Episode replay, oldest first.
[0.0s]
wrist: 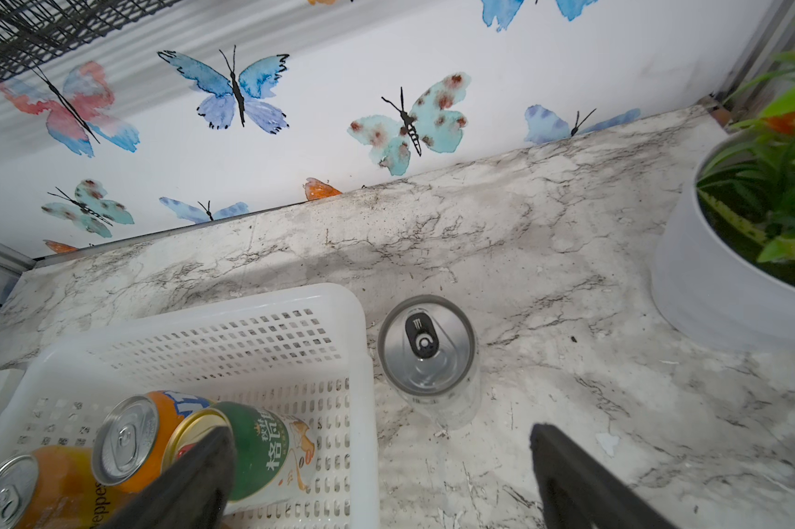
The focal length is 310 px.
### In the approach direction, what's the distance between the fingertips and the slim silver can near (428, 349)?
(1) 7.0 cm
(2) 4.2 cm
1

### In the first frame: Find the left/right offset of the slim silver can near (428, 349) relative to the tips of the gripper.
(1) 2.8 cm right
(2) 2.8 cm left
1

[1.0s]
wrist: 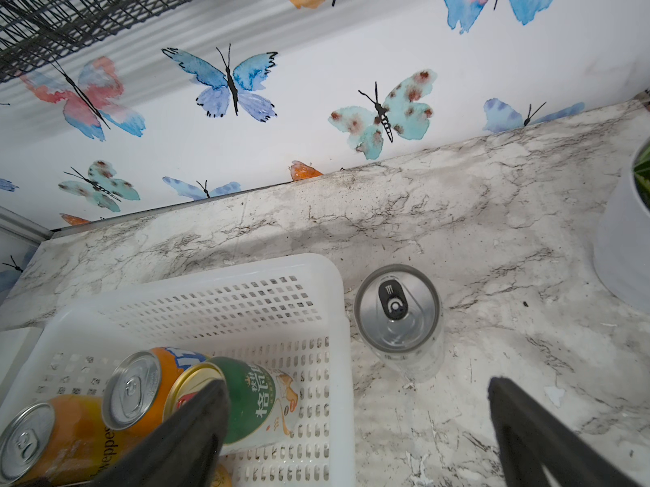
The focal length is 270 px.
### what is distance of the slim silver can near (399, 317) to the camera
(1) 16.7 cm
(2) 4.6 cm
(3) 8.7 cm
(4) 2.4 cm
1

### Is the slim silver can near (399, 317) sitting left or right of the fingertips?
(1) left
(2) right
2

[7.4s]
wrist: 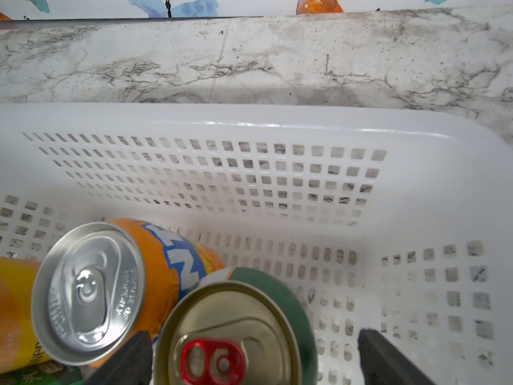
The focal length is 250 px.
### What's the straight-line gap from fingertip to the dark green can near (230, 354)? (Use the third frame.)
1.4 cm

